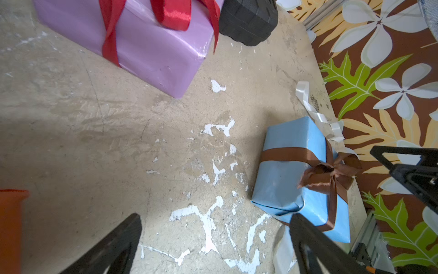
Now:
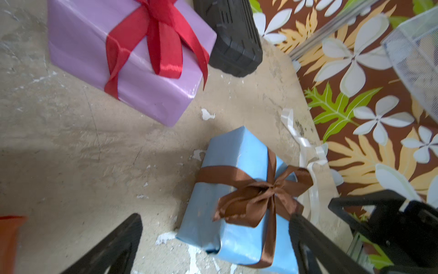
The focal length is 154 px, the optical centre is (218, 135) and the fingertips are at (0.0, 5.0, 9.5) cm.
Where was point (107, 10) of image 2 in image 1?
out of view
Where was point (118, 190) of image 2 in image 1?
[126, 165]
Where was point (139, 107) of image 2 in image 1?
[143, 75]
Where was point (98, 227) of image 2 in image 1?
[108, 202]
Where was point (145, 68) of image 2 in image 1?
[146, 17]
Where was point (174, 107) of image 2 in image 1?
[182, 72]
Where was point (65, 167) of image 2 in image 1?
[67, 140]
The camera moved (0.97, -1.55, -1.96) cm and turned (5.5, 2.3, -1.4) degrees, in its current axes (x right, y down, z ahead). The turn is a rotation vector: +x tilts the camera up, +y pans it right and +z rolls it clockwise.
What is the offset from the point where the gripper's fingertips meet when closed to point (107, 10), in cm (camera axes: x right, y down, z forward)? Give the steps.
Match in image 1: out of view, so can't triangulate
Depth: about 13.2 cm
Right of the camera: about -9.5 cm
Down from the camera: about -10.1 cm
From the fingertips = (right, down, depth) - fingertips = (-9.5, -10.1, 13.2) - (0.0, 5.0, 9.5) = (-9.5, -15.1, 3.7) cm
Between the fingers? no
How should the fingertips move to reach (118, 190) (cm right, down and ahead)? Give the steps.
Match in image 1: (126, 165)
Lens distortion: small, but non-square pixels can throw off triangulation
Depth: about 16.3 cm
Right of the camera: about -10.6 cm
Down from the camera: about 5.5 cm
From the fingertips = (right, down, depth) - fingertips = (-10.6, 5.5, 16.3) - (0.0, 5.0, 9.5) = (-10.6, 0.5, 6.8) cm
Between the fingers? no
